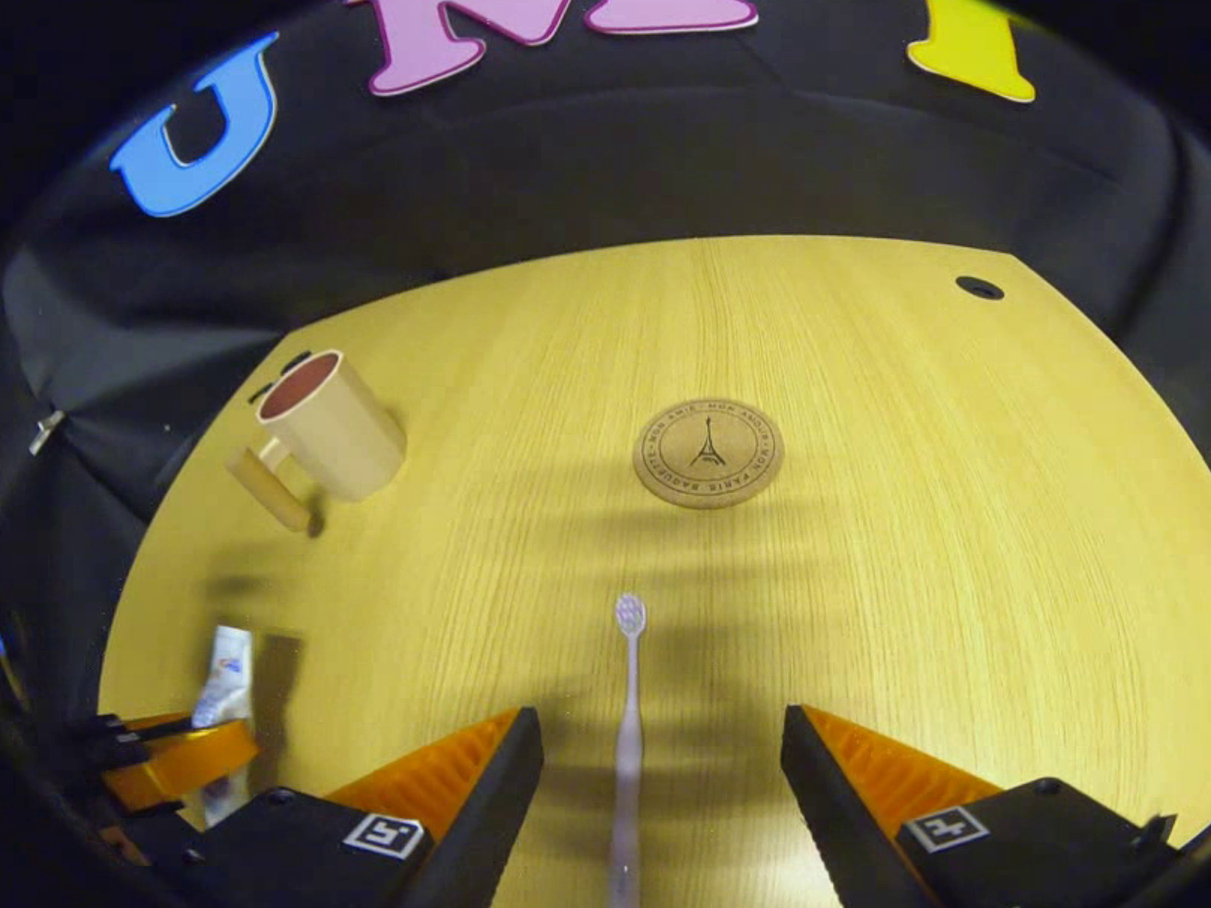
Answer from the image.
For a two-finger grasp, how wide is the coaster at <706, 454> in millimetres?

92

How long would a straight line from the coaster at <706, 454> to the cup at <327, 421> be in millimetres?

245

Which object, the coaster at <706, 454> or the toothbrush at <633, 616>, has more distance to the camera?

coaster

